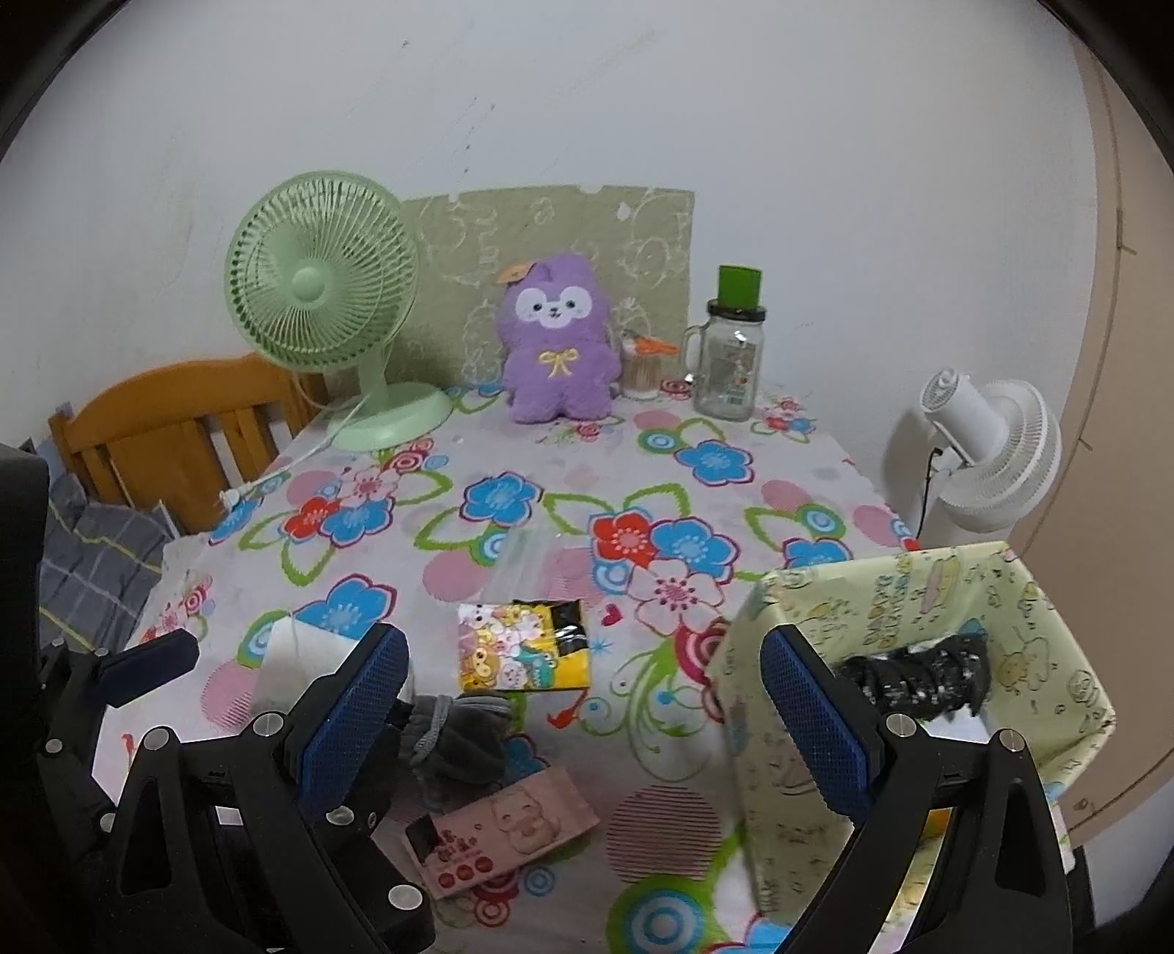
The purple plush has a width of 12.2 cm.
